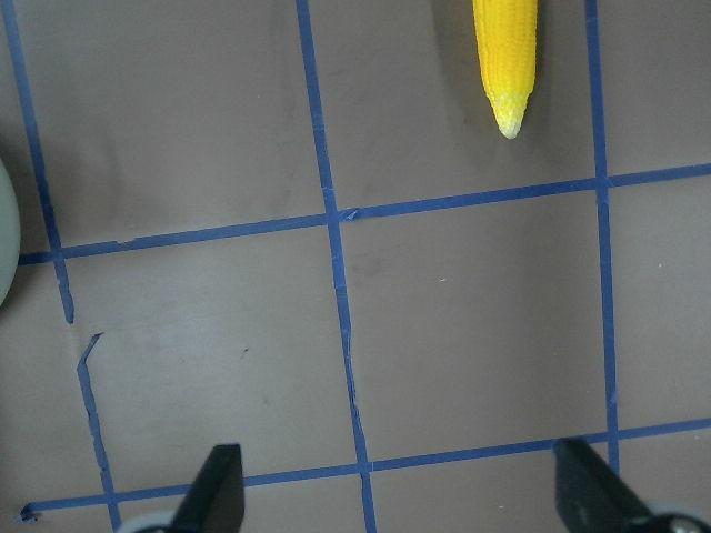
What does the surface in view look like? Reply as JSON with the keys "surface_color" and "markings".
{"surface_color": "grey", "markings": "grid of blue lines"}
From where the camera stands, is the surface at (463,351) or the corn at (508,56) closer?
The corn at (508,56)
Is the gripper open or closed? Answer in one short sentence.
The gripper is open.
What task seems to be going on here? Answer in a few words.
Possibly picking up a toy vegetable
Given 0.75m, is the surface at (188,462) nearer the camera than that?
Yes
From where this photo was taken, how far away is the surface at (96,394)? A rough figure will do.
0.48m
